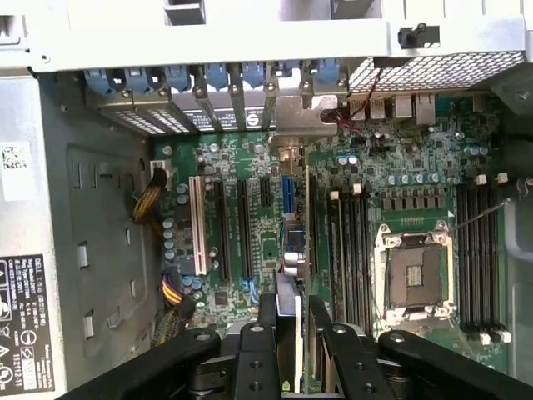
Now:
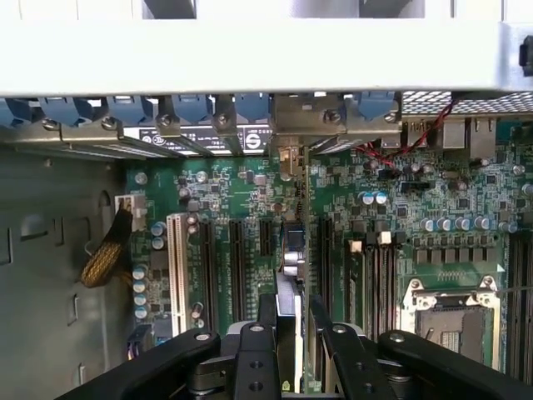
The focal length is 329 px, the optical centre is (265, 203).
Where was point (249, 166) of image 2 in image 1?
[250, 138]
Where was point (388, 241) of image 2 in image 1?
[359, 190]
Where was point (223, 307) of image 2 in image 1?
[233, 250]
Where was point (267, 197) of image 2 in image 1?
[265, 162]
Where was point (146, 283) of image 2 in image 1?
[173, 232]
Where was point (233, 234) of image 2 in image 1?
[240, 190]
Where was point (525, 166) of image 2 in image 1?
[465, 132]
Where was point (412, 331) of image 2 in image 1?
[383, 265]
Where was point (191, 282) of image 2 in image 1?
[207, 231]
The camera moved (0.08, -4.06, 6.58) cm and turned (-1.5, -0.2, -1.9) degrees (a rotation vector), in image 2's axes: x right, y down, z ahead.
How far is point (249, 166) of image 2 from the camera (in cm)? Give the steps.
Match in image 1: (250, 138)
Lens distortion: small
Corrected for the turn = (250, 138) rotated by (1.5, 0.2, 1.9) degrees = (253, 129)
Shift in y = 129 - 166 = -37 px
Pixels from centre = 129 - 203 = -74 px
Depth = (focal length · move down - pixels from centre · move ahead) / shift = (329 · (-4.06) - (-74) · 6.58) / (-37) = (-1335.74 - (-486.92)) / (-37) = -848.82 / (-37) = 22.9 cm
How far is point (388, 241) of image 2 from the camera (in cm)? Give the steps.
Match in image 1: (359, 190)
Lens distortion: small
Corrected for the turn = (359, 190) rotated by (1.5, 0.2, 1.9) degrees = (361, 184)
Shift in y = 184 - 241 = -57 px
Pixels from centre = 184 - 203 = -19 px
Depth = (focal length · move down - pixels from centre · move ahead) / shift = (329 · (-4.06) - (-19) · 6.58) / (-57) = (-1335.74 - (-125.02)) / (-57) = -1210.72 / (-57) = 21.2 cm
